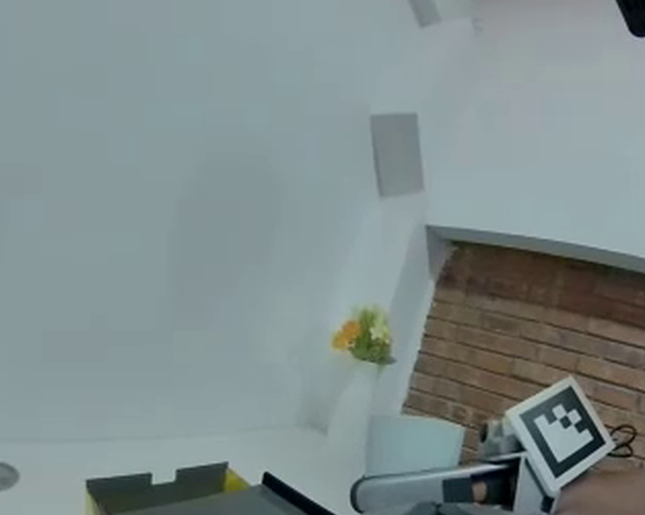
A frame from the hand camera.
Query: Looking at this photo, what's the depth of pixel 425,165? Report lengths in centimeters. A rough figure will do. Digits only.
Result: 86
Query: Estimate the distance from the camera to pixel 610,291. Report lengths in centimeters. A rough figure will do. Digits only.
Result: 61
Query: Which is farther from the spot the photo was taken from, pixel 477,120 or pixel 320,202?
Result: pixel 477,120
Query: If you stretched a string from pixel 610,291 straight to pixel 477,120, how long would it be? Report lengths in centimeters. A rough figure will do. Digits only.
Result: 67
Query: What's the z-distance of pixel 520,476 from the camera? Report lengths in centimeters. A rough figure will do. Digits only.
Result: 13
